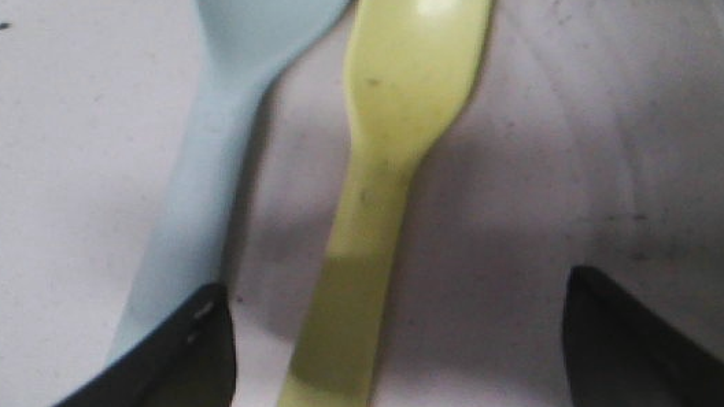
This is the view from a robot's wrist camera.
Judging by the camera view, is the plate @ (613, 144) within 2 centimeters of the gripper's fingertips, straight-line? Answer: No.
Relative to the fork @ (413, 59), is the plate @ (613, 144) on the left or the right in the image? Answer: Right.
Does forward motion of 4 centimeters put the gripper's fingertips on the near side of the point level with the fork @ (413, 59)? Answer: No.
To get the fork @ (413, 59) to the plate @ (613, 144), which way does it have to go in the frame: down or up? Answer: Down.
